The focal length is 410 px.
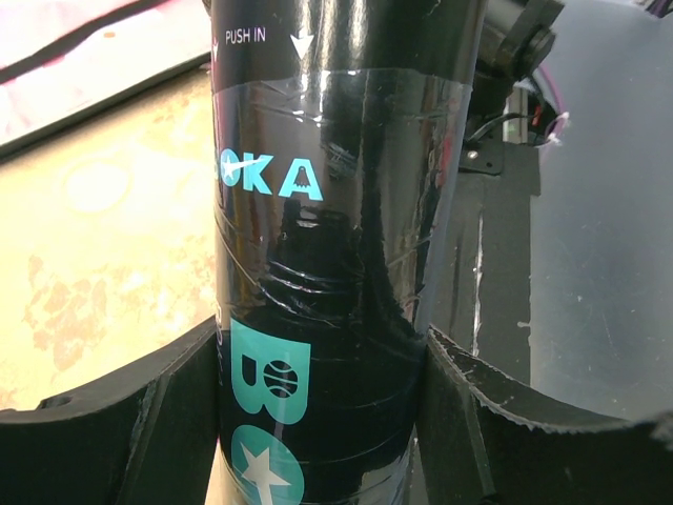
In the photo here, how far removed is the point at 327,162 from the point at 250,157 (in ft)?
0.06

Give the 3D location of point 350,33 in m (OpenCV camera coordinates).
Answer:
(0.001, -0.040, 0.074)

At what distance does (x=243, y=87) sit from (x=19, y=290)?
381 mm

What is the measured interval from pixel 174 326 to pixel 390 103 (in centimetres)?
32.4

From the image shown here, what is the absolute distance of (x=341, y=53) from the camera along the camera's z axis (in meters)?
0.07

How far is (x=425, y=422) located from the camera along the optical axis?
11.3cm

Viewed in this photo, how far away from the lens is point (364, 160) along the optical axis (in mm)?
81

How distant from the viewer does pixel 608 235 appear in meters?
0.41

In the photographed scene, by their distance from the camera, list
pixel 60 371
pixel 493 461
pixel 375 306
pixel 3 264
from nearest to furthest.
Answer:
pixel 493 461 → pixel 375 306 → pixel 60 371 → pixel 3 264

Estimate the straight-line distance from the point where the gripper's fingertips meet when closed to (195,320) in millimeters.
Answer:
239

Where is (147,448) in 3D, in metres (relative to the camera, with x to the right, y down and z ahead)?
(-0.038, 0.038, 0.080)

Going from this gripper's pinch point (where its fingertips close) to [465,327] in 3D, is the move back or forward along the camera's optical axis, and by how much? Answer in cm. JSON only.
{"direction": "forward", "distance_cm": 21.3}

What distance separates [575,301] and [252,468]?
0.36m

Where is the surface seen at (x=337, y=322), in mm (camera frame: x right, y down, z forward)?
(-1, 14, 89)

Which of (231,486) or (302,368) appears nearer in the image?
(302,368)

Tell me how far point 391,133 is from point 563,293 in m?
0.36

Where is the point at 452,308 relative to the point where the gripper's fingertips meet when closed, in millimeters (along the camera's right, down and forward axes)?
(107, 23, 221)

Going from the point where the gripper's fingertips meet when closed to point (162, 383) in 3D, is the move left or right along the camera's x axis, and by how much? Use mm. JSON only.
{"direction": "left", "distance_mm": 30}

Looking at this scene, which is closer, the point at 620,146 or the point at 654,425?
the point at 654,425

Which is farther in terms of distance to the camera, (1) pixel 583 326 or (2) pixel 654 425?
(1) pixel 583 326

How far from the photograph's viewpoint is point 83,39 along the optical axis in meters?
0.45

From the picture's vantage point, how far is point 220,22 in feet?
0.28

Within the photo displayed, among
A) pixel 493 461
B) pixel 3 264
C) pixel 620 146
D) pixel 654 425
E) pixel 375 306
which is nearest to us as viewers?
pixel 654 425

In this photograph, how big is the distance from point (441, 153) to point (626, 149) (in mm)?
491

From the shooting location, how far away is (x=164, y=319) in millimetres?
351

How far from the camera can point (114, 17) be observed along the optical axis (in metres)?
0.47

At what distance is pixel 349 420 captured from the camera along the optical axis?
3.81 inches
